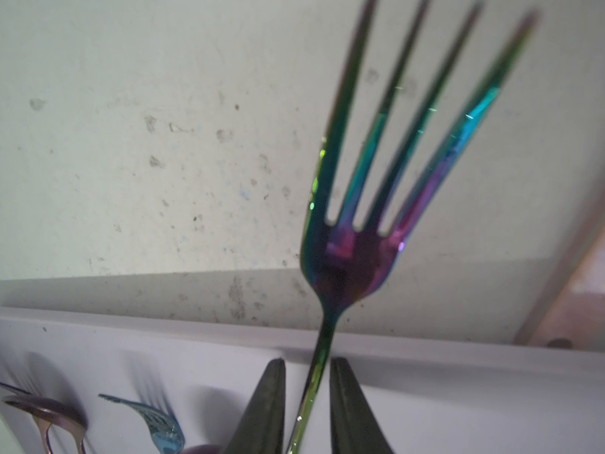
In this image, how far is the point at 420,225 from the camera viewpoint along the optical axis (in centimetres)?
7.9

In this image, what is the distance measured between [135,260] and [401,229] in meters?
0.114

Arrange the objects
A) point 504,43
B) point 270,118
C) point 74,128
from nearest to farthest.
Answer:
1. point 504,43
2. point 270,118
3. point 74,128

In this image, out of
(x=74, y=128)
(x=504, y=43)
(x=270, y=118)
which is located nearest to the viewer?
(x=504, y=43)

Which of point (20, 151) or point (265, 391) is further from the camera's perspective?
point (20, 151)

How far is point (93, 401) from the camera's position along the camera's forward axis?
15.6 centimetres

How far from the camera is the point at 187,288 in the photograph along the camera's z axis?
11.4cm

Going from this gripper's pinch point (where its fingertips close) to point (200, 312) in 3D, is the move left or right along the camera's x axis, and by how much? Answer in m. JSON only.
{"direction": "left", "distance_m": 0.049}

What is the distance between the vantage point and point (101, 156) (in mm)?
108

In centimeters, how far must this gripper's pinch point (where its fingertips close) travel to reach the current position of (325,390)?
1.3

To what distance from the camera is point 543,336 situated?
0.073m

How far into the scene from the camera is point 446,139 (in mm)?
70

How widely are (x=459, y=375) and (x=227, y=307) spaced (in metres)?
0.091

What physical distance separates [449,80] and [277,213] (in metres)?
0.063

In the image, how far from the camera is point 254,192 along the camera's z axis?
3.64 inches

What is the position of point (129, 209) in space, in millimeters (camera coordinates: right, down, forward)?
(-74, -7, 112)

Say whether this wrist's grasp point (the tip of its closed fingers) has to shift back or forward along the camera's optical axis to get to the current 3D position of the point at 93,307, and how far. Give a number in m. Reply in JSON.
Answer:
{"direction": "forward", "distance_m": 0.040}

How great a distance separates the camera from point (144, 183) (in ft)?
0.347

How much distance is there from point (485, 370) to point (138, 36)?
6.19 inches

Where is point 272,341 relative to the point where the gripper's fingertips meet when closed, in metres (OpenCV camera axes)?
(-0.016, -0.008, 0.008)

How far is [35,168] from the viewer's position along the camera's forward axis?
12.1 cm

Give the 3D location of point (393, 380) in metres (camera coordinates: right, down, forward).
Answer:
(0.033, 0.053, 0.093)

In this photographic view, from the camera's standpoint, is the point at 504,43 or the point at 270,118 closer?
the point at 504,43

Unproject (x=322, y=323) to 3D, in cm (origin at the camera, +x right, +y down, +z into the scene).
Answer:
(0.7, 3.3, 9.2)

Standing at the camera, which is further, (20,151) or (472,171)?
(20,151)

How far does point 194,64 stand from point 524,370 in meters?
0.142

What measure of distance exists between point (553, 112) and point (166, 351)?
16.4 cm
